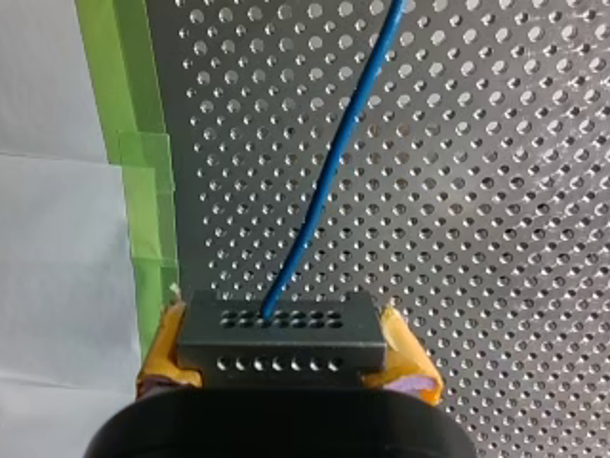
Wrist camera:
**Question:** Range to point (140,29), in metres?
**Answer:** Roughly 0.398 metres

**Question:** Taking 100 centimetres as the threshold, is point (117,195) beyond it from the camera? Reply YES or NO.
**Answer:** NO

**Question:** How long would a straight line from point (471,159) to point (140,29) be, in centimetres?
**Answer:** Roughly 24.9 centimetres

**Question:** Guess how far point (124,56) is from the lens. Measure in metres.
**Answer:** Roughly 0.406 metres

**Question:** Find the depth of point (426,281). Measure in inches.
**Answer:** Roughly 18.2 inches

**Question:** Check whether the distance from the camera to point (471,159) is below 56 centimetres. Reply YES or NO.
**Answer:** YES

